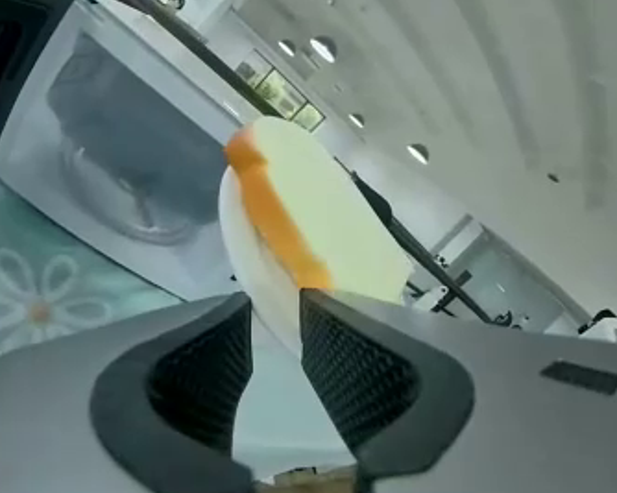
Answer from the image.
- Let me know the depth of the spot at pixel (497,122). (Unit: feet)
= 12.5
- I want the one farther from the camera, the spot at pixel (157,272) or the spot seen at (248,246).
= spot at pixel (157,272)
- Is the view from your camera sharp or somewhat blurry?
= The view is somewhat blurry, with soft edges on many things.
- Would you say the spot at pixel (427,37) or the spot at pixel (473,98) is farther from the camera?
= spot at pixel (473,98)
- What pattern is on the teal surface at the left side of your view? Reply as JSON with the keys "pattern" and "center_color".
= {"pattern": "flower", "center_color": "orange"}
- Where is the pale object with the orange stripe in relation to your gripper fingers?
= It is at the tips of your gripper fingers.
